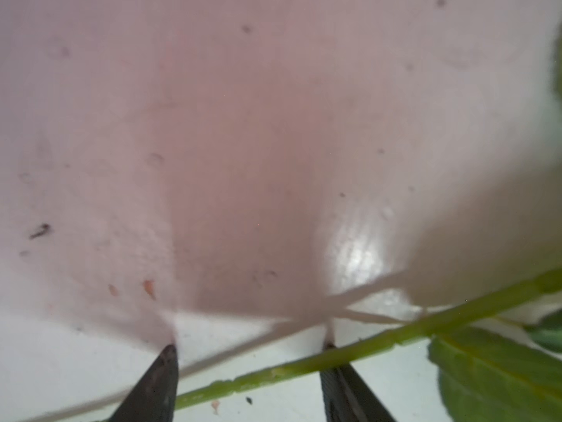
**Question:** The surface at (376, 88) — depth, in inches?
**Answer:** 2.4

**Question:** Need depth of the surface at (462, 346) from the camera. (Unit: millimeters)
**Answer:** 85

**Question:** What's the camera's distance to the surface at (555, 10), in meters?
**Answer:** 0.058

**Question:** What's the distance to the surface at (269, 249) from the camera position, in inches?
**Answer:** 3.0

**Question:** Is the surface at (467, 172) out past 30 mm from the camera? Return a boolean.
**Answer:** True

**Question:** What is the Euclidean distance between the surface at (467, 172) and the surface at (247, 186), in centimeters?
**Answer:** 5.5

